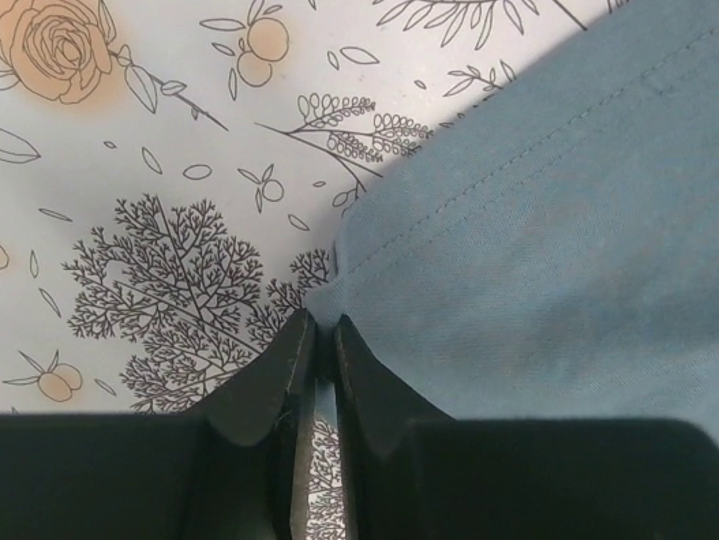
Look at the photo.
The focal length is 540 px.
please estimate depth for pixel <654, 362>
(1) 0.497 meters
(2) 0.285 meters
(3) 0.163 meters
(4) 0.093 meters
(3) 0.163 meters
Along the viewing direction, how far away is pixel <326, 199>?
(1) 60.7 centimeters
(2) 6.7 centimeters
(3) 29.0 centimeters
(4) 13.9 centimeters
(4) 13.9 centimeters
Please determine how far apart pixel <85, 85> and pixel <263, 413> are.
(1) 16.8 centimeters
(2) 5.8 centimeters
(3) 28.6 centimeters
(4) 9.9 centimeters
(4) 9.9 centimeters
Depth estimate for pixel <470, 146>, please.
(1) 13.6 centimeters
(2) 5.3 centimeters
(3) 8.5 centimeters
(1) 13.6 centimeters
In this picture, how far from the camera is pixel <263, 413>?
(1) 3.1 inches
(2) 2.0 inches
(1) 3.1 inches
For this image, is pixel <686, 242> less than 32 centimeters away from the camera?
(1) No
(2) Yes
(2) Yes
